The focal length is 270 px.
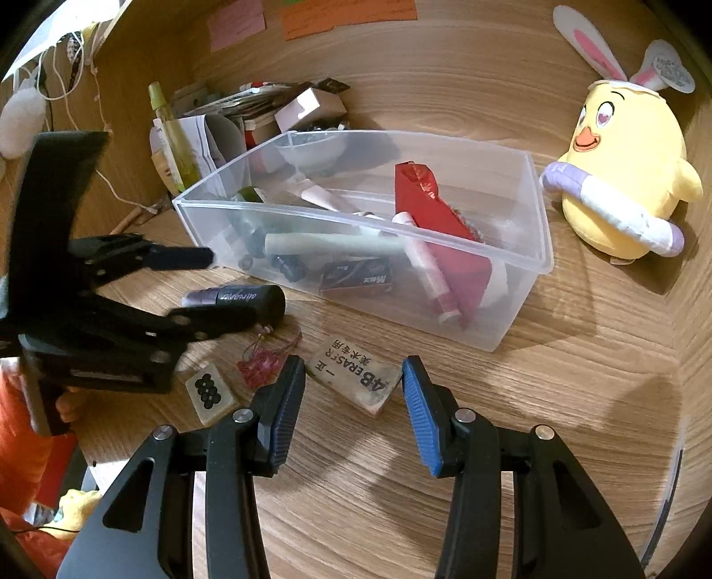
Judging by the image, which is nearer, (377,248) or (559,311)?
(377,248)

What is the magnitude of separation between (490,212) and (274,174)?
22.9 cm

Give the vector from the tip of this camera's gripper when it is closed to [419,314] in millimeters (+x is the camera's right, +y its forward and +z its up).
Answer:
(38, 24, 26)

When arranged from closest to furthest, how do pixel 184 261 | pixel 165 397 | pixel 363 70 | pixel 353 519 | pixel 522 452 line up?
pixel 522 452
pixel 353 519
pixel 165 397
pixel 184 261
pixel 363 70

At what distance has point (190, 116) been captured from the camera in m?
0.29

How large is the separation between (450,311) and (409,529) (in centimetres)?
11.2

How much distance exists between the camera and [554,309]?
0.16m

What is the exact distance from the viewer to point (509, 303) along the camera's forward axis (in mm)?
114

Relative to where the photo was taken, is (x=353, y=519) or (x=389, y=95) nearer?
(x=353, y=519)

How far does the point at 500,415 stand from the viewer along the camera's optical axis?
12.1 centimetres

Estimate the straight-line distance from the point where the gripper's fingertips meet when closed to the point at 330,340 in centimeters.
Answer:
1.9

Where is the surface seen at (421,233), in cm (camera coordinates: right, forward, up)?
(2.9, 11.0, 2.6)

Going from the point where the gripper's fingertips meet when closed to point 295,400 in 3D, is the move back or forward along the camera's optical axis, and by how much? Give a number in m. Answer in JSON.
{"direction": "back", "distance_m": 0.030}

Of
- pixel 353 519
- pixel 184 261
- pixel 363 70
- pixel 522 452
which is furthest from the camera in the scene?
pixel 363 70

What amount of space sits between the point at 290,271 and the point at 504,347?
0.15 m

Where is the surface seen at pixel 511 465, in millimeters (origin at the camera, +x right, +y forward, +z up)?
(48, 61, -51)

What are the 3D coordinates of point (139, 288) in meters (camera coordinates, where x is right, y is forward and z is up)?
(-0.239, 0.244, 0.009)

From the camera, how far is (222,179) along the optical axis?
0.22m

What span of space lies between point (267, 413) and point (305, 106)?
353 mm

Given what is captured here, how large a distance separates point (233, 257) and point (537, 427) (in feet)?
0.75

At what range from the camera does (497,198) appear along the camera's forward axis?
8.77 inches

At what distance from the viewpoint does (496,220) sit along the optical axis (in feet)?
0.77

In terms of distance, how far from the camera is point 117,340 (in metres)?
0.09

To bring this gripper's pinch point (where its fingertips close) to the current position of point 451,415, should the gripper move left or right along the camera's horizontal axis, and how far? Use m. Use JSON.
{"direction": "right", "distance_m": 0.031}

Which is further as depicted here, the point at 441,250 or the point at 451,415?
the point at 441,250

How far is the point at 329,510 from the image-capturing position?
0.10m

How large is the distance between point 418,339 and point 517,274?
78 mm
